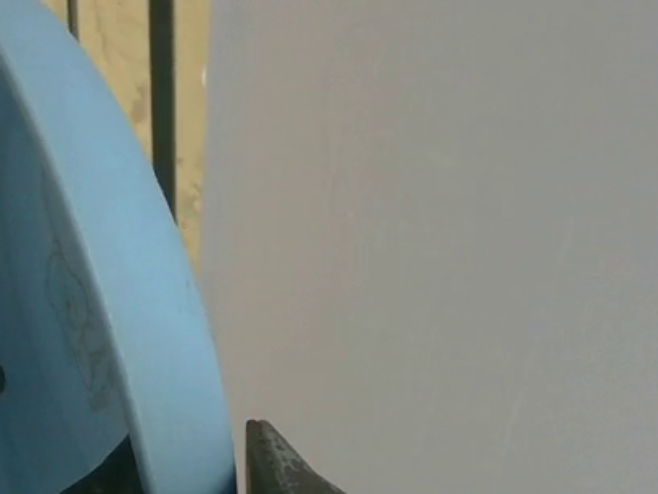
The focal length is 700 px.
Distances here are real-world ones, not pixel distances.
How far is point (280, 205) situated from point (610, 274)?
0.206 metres

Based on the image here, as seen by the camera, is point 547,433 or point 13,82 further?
point 547,433

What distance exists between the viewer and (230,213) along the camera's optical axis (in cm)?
50.2

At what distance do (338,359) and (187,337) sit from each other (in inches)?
16.39

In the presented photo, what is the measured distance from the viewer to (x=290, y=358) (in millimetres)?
527

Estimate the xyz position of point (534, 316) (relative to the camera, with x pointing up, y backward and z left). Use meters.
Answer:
(-0.042, -0.443, -0.121)

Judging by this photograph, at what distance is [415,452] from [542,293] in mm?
154

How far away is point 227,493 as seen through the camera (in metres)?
0.101

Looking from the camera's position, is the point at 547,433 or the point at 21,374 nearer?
the point at 21,374

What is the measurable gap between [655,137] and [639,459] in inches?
7.65

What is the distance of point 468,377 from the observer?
18.64 inches

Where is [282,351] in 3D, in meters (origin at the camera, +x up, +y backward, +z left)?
(-0.079, -0.528, 0.037)

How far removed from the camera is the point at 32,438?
21.2 centimetres

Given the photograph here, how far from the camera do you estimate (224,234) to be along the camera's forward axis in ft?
1.676

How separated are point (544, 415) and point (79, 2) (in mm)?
367

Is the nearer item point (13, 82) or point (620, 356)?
point (13, 82)

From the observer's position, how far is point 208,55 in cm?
45.7

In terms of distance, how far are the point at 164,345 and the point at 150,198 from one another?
0.92 inches

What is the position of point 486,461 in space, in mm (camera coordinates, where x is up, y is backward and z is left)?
(-144, -490, -104)

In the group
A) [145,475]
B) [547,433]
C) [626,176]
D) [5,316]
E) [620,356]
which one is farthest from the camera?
[547,433]

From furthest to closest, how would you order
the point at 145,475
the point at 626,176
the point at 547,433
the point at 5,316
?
the point at 547,433 > the point at 626,176 > the point at 5,316 > the point at 145,475

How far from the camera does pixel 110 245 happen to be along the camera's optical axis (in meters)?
0.096

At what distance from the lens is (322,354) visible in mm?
514
